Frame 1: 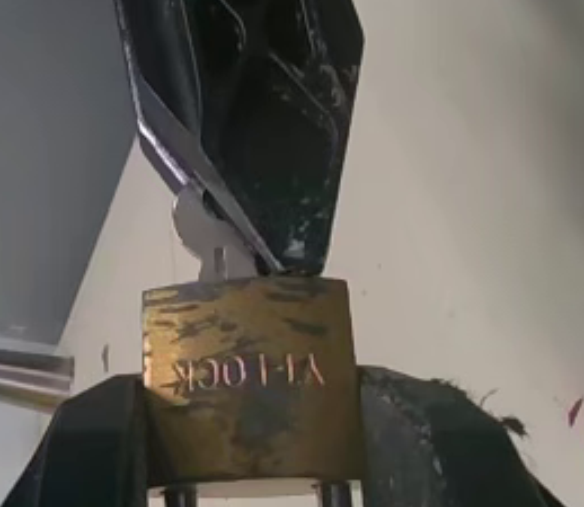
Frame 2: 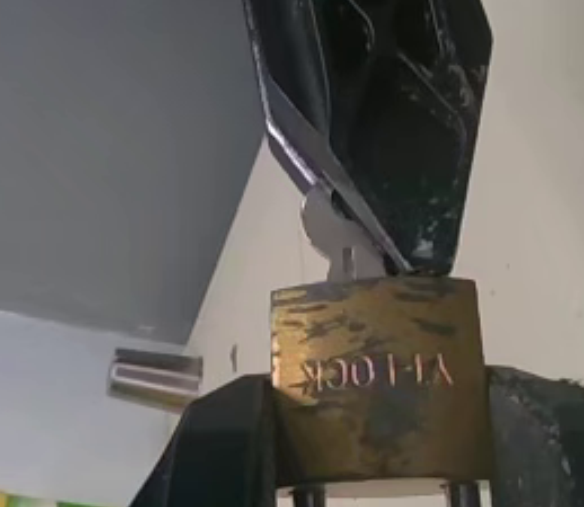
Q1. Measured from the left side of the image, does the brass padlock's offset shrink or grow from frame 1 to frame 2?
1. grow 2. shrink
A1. 1

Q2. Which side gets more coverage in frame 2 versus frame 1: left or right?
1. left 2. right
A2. 1

